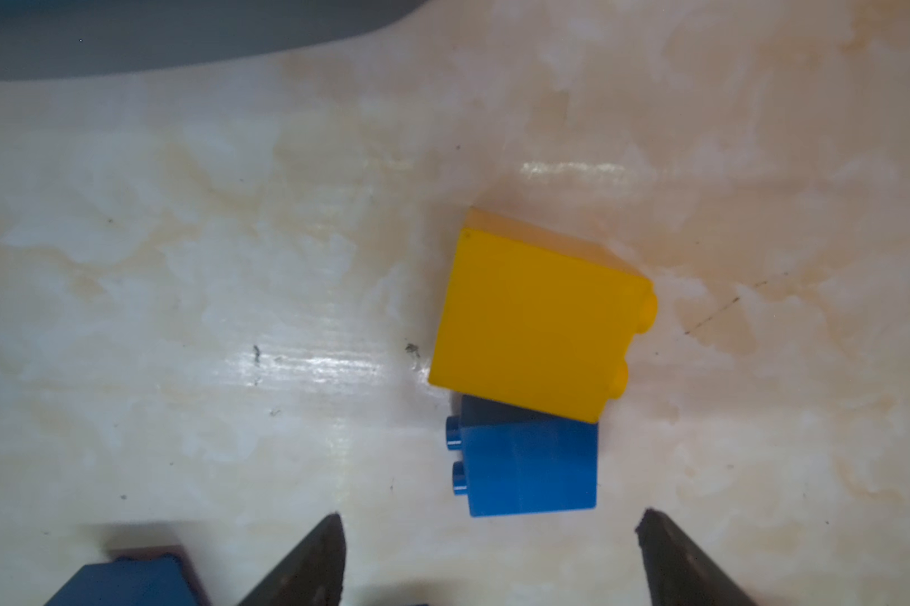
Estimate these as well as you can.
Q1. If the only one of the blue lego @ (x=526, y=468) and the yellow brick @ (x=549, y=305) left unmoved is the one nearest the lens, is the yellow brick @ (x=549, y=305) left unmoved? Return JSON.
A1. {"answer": "yes"}

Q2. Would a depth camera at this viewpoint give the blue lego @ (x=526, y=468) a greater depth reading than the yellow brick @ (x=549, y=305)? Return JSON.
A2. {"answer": "yes"}

